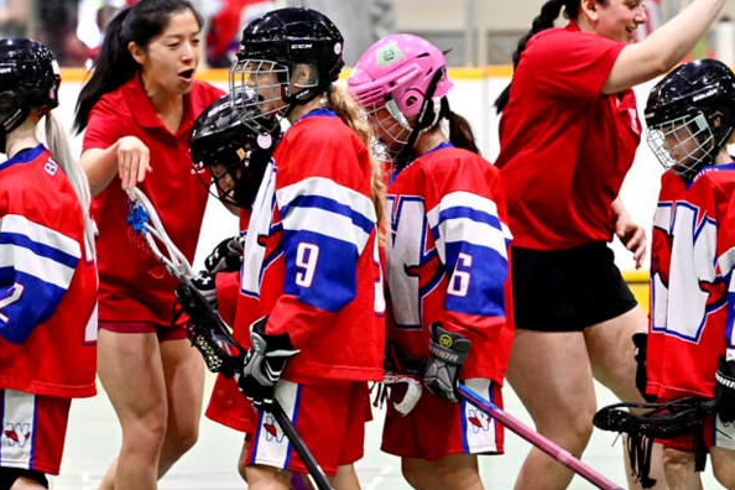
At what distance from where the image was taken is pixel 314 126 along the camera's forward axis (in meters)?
8.02

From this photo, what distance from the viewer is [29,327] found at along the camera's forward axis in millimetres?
8075

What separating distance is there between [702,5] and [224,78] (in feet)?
42.0

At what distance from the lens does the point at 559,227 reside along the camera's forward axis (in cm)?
937

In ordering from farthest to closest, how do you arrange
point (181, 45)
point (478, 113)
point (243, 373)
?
point (478, 113) → point (181, 45) → point (243, 373)

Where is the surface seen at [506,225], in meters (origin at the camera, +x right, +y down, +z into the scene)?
(0.32, -0.04, 8.56)

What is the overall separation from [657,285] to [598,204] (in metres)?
0.69

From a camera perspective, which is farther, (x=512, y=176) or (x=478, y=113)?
(x=478, y=113)

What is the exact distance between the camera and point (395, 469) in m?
13.4

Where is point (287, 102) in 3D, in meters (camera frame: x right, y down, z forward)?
(-0.18, -0.32, 8.25)

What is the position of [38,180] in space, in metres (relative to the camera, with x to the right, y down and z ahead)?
(-0.73, -0.15, 8.26)

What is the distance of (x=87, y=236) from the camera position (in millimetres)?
8395

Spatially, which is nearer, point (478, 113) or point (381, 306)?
point (381, 306)

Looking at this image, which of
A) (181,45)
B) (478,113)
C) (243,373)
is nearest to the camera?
(243,373)

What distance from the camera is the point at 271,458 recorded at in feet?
26.2

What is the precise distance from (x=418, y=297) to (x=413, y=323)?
0.23 ft

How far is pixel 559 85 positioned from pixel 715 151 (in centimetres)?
52

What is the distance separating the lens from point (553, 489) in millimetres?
9185

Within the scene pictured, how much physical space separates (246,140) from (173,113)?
902mm

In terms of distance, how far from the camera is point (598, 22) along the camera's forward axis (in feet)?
30.6

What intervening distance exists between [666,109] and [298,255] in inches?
49.7

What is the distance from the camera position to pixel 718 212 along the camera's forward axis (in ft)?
28.0

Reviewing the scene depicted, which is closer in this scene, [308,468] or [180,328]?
[308,468]
